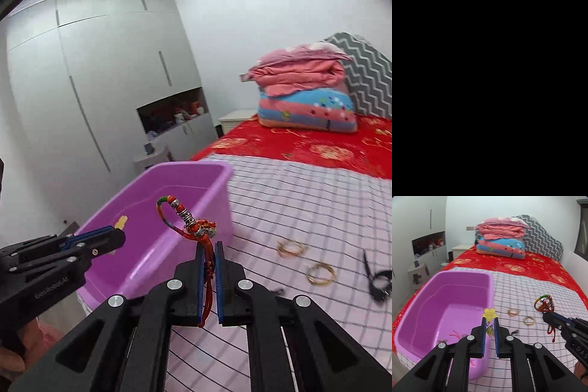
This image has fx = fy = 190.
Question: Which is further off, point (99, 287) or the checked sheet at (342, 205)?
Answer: The checked sheet at (342, 205).

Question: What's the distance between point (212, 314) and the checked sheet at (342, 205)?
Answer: 458 millimetres.

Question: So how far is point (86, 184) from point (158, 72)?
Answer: 1362 millimetres.

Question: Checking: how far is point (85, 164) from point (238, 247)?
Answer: 1508 millimetres.

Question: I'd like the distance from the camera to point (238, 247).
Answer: 422 millimetres.

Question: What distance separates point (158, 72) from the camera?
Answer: 1667 millimetres.

